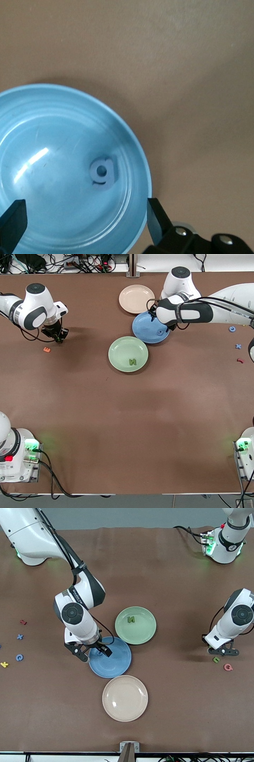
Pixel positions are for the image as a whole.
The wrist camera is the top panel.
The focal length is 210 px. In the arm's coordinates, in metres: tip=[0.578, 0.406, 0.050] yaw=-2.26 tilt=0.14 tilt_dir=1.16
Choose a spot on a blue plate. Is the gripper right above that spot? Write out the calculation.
Blue plate: pixel (25, 142)
Spot straight below the gripper: (94, 180)
Error right in the picture ≈ -0.074 m
Error up in the picture ≈ 0.038 m
Picture right, in the arm's axes = (cos(yaw), sin(yaw)) = (cos(-2.26), sin(-2.26)) = (-0.636, -0.772)
Picture up, in the arm's axes = (-sin(yaw), cos(yaw)) = (0.772, -0.636)
Move = error right * picture right + error up * picture up = -0.074 * (-0.636, -0.772) + 0.038 * (0.772, -0.636) = (0.076, 0.033) m
Goal = tip + move = (0.578, 0.406) + (0.076, 0.033) = (0.654, 0.439) m
Distance to move = sqrt(0.076^2 + 0.033^2) = 0.083 m
Lined up (within 0.02 m)? 0.083 >= 0.02, so no
